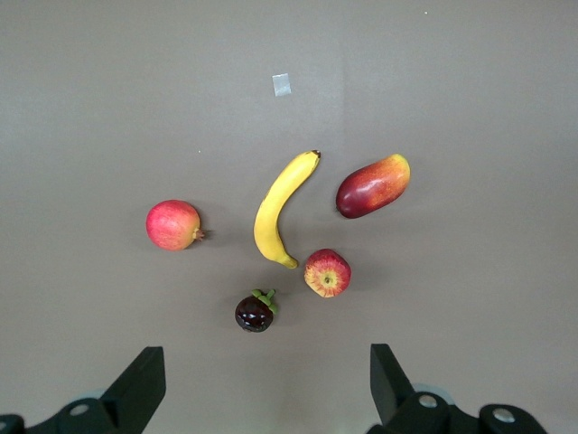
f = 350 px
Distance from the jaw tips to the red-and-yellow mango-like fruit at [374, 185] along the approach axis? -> 337 millimeters in the pointing direction.
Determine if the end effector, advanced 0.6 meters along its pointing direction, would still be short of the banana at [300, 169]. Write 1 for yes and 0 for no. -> 0
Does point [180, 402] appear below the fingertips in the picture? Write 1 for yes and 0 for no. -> 1.
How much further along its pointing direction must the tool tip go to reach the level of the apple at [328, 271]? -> Around 350 millimeters forward.
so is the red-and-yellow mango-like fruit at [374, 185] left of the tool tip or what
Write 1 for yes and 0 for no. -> 0
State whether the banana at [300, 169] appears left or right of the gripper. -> The banana at [300, 169]? right.
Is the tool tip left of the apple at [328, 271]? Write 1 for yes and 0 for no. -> 1
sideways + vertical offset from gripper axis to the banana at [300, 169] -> To center the banana at [300, 169] on the tool axis, the gripper moves 22 millimeters right and 106 millimeters up.
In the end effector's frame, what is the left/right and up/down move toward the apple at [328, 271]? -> To line the gripper up with the apple at [328, 271] in its own frame, it should move 63 millimeters right and 43 millimeters down.
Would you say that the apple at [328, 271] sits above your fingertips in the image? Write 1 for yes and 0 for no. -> 1.
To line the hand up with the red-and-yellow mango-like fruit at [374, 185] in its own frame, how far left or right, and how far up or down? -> It's 126 millimeters right and 82 millimeters up in the gripper's frame.
